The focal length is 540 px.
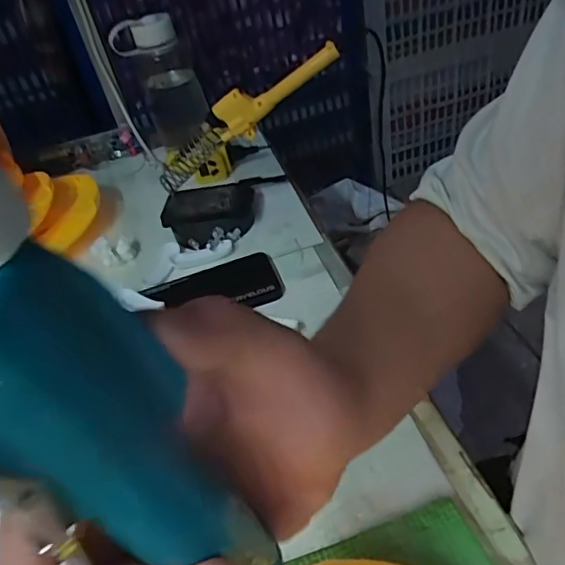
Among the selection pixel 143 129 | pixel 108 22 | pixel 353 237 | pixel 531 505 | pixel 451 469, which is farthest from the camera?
pixel 143 129

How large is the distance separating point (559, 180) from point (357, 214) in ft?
2.572

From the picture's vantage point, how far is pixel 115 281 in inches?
23.04

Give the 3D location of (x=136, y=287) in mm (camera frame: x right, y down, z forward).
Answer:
(-156, 5, 578)

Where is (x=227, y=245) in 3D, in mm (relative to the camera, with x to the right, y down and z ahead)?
(-63, -42, 616)

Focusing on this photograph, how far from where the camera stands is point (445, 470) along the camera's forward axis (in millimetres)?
382

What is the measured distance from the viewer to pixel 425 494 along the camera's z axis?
14.39 inches

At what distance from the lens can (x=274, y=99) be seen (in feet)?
1.852

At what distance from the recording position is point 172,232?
2.072ft

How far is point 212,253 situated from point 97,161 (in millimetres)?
338

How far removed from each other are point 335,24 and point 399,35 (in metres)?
0.181

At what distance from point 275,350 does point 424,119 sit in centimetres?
172.3

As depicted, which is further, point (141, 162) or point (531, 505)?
point (141, 162)

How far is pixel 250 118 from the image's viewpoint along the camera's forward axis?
0.569 metres

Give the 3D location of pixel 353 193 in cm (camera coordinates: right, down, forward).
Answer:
(13.6, -16.9, 103.5)

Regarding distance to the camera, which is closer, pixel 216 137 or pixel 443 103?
pixel 216 137

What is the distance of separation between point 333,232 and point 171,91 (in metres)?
0.444

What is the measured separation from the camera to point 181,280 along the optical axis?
579 millimetres

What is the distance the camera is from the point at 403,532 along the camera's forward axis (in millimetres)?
333

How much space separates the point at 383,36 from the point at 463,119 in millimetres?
620

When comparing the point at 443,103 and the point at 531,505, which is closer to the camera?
the point at 531,505

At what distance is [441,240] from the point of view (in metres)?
0.338

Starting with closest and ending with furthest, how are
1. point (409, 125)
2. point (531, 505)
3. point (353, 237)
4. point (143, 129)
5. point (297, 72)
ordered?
1. point (531, 505)
2. point (297, 72)
3. point (353, 237)
4. point (143, 129)
5. point (409, 125)
